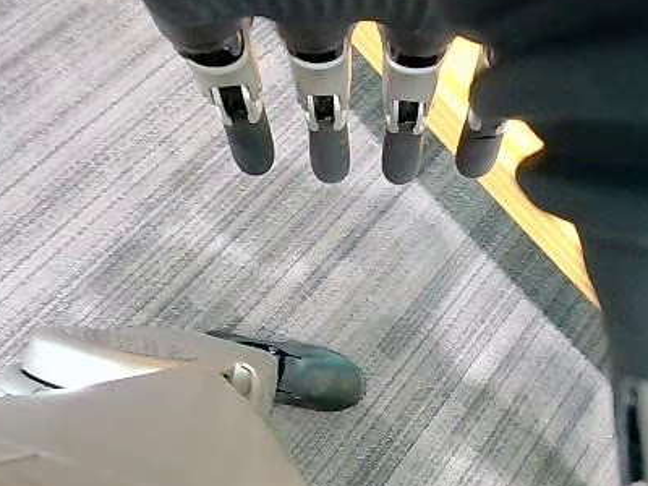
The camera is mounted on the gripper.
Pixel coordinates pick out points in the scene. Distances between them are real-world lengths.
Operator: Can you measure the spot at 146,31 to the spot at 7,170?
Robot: 198 mm.
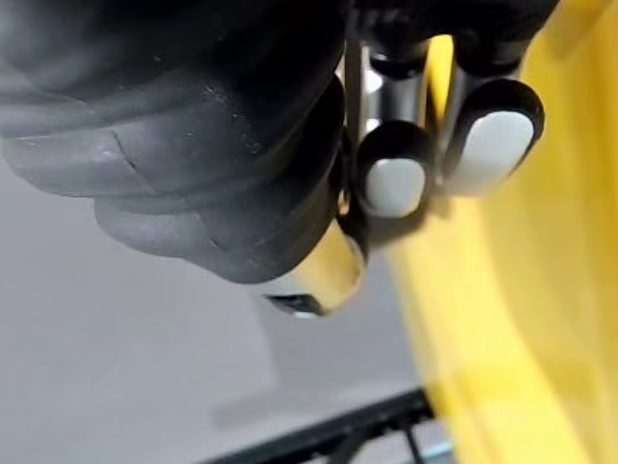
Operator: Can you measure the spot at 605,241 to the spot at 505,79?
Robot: 64 mm.
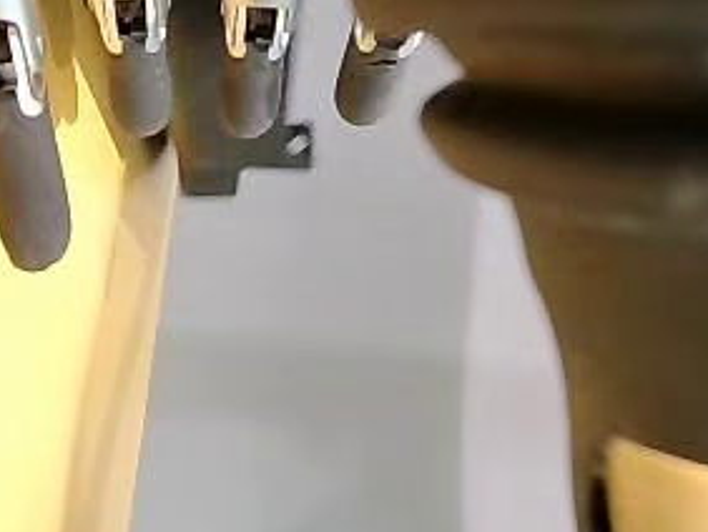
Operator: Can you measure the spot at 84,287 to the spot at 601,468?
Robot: 134 mm.
